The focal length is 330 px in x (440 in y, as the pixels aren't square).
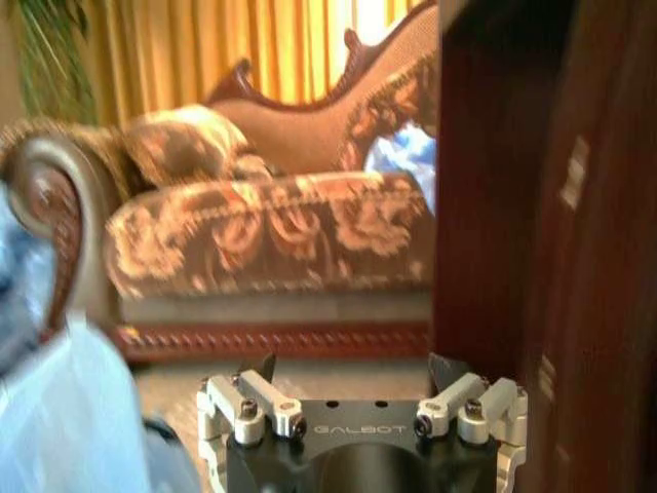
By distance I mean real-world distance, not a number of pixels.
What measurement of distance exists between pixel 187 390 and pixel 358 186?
709 millimetres

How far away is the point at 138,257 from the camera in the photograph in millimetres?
899

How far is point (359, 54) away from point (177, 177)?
1155 millimetres

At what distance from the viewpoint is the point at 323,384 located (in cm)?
103.1

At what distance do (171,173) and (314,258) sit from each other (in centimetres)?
50.6

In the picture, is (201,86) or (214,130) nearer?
(214,130)

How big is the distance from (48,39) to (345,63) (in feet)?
5.61

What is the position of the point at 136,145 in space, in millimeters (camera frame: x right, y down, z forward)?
(-602, -248, 1017)

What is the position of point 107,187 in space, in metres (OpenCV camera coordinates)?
(-0.660, -0.144, 0.971)

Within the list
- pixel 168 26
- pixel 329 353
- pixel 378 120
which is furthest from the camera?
pixel 168 26

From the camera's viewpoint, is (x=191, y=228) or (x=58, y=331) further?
(x=58, y=331)

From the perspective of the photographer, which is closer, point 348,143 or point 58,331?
point 58,331

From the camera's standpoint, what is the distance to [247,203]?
0.89 m

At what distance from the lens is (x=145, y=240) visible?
35.34 inches

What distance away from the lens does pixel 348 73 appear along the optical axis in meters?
1.79

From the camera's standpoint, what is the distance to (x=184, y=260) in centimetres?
89.5

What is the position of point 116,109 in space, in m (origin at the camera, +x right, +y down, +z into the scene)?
(-1.670, -0.834, 2.562)

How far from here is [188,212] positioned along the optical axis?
901 mm

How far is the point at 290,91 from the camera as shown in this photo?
241.9 centimetres

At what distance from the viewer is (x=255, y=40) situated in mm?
2401

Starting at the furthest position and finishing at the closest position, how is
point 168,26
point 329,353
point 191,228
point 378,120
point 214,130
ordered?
point 168,26 > point 378,120 > point 214,130 > point 329,353 > point 191,228

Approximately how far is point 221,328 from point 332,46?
1.84 meters

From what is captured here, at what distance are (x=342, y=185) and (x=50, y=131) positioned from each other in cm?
83.3
